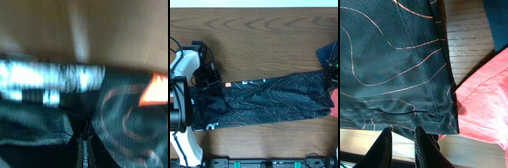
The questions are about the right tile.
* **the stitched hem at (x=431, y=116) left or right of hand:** Right
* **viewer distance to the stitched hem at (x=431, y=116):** 155 mm
